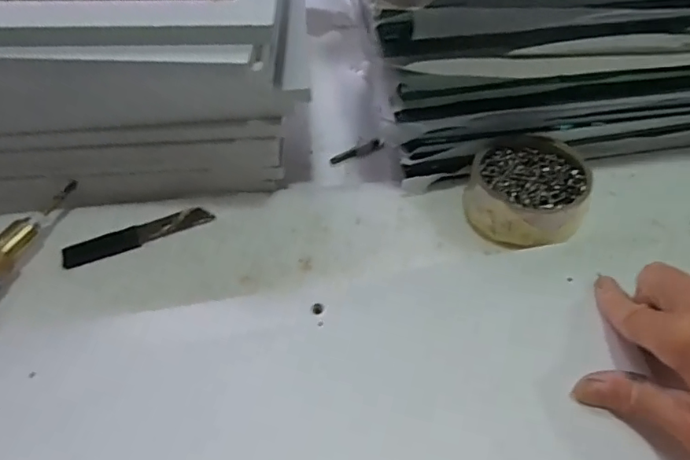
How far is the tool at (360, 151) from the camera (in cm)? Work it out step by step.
Opposite edges: (330, 164), (383, 141)
True size parallel to the image plane ≈ 5.1 cm
Apparent size = √((383 - 330)² + (164 - 141)²) = 58 px
Focal length ≈ 540 px
Distance from the camera = focal length · true size / apparent size = 540 · 5.1 / 58 = 47.5 cm
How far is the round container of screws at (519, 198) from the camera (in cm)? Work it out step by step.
Opposite edges: (463, 192), (591, 192)
True size parallel to the image plane ≈ 9.4 cm
Apparent size = 591 - 463 = 128 px
Distance from the camera = focal length · true size / apparent size = 540 · 9.4 / 128 = 39.7 cm
